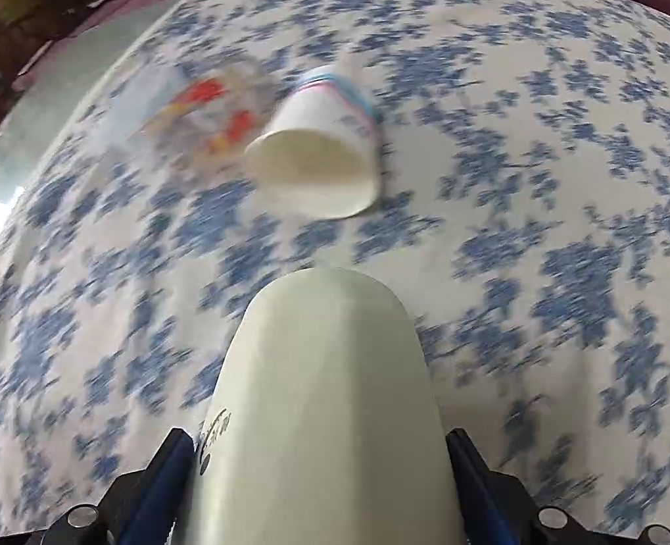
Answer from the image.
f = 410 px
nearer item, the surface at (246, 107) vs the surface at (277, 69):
surface at (246, 107)
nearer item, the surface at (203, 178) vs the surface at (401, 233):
surface at (401, 233)
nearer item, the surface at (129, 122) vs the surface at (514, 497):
surface at (514, 497)
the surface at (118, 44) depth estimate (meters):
0.529
